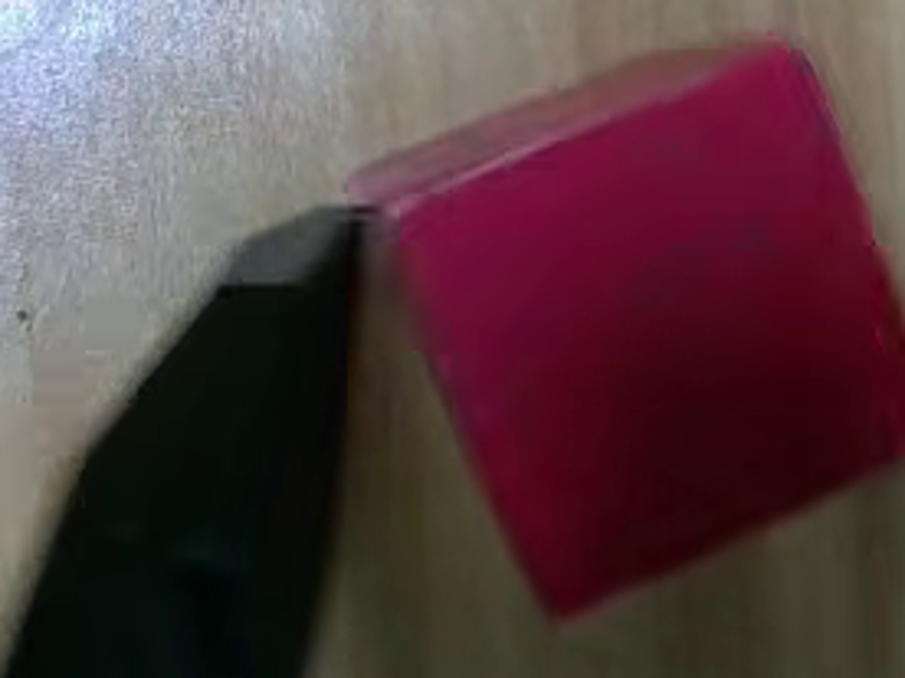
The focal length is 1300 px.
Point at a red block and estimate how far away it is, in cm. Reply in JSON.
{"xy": [663, 325], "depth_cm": 11.5}
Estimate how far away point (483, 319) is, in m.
0.11
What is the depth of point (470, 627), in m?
0.15
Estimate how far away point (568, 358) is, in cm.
11.4
